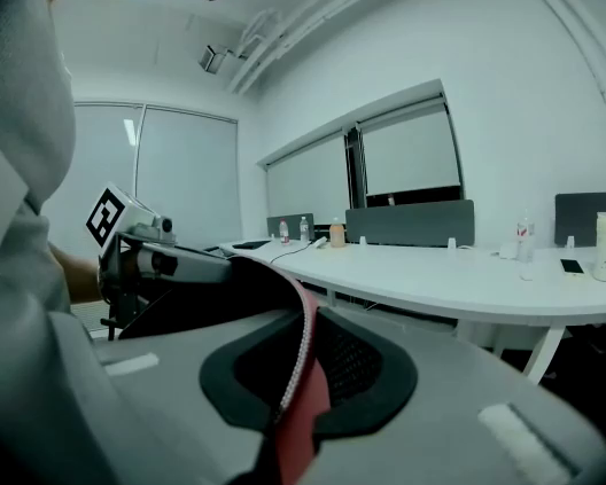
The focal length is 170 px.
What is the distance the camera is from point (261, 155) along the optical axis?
198.0 centimetres

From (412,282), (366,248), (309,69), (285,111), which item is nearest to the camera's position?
(412,282)

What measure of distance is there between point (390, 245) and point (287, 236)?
2.418 feet

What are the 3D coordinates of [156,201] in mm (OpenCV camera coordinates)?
(-1448, -368, 1410)

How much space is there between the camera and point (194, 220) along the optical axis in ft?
5.50

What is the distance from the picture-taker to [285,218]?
1689 millimetres

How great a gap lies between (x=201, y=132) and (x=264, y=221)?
1315 millimetres

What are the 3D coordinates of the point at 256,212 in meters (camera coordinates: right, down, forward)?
(-0.586, -0.368, 2.123)

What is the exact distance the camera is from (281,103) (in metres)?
1.58

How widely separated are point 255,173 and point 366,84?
1.60 m

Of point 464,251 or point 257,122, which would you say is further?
point 257,122

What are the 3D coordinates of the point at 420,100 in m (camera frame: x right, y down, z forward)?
(0.795, -0.954, 0.792)

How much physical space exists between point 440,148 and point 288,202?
1.52 m

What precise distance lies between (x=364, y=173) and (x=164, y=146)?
6.487 ft

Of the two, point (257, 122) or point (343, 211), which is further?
point (257, 122)

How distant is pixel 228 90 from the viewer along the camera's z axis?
163.5 cm

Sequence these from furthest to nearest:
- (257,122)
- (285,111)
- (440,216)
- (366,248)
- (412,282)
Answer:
(257,122)
(285,111)
(366,248)
(440,216)
(412,282)

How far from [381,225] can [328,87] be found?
124.8 cm

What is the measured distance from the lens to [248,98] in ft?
6.06

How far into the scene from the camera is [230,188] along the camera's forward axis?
1.90 m

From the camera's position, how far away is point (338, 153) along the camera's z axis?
1.35 metres

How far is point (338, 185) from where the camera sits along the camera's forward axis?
4.617 feet
